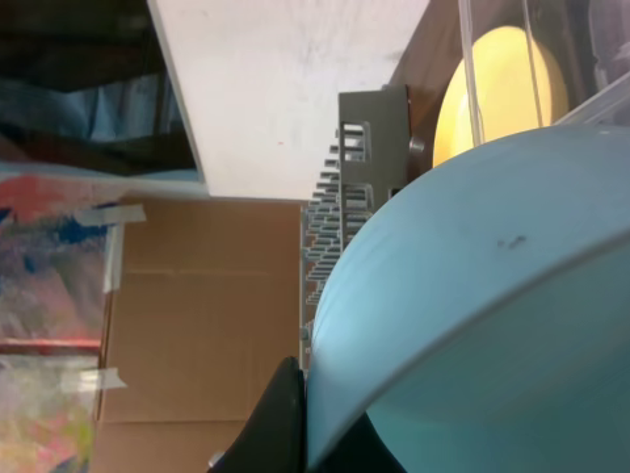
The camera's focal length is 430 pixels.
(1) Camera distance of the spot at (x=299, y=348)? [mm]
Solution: Approximately 1137 millimeters.
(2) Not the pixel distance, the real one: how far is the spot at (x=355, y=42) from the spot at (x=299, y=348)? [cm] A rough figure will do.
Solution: They're about 79 centimeters apart.
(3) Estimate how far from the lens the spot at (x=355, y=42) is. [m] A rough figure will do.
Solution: 0.61 meters from the camera.
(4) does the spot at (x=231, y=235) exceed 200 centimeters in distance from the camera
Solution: No.
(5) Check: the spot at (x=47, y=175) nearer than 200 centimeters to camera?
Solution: Yes.
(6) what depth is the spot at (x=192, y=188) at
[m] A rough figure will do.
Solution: Estimated at 1.22 meters.
